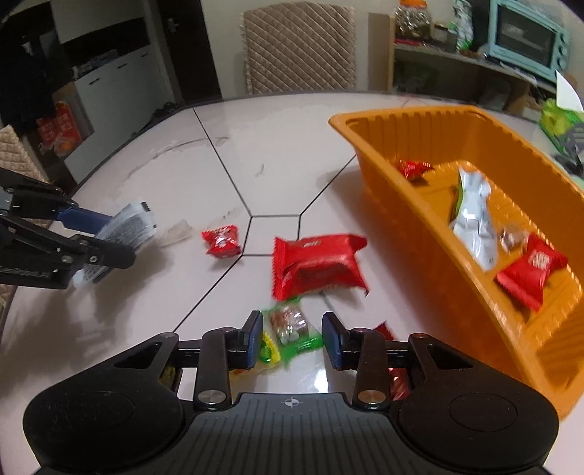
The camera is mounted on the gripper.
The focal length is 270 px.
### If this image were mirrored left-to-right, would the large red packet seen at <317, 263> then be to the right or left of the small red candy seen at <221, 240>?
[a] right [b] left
b

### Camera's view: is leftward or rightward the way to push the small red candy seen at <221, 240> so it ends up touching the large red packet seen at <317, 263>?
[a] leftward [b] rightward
b

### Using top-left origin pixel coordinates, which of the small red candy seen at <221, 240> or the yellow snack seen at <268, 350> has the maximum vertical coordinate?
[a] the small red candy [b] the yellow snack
b

